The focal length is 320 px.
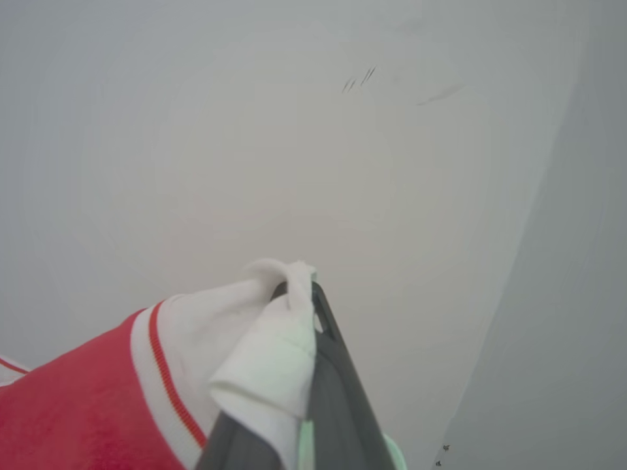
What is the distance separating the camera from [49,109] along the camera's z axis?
402 millimetres

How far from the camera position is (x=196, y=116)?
1.317ft

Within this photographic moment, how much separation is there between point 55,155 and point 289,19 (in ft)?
1.122

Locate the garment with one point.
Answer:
(74, 405)

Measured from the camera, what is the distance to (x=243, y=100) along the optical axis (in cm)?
39.8

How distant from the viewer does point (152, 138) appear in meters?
0.407

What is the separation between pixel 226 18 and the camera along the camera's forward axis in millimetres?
390

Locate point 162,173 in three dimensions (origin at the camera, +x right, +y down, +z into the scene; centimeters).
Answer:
(-19.7, -8.0, 41.6)

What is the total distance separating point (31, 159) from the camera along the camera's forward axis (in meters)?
0.408

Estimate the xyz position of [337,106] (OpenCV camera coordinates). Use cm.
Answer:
(2.8, -15.7, 40.9)

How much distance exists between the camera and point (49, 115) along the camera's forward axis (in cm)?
40.2

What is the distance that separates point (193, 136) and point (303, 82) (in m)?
0.150

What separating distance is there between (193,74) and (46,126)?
20.8 centimetres

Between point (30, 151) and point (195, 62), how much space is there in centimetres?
25.0

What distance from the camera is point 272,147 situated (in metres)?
0.409
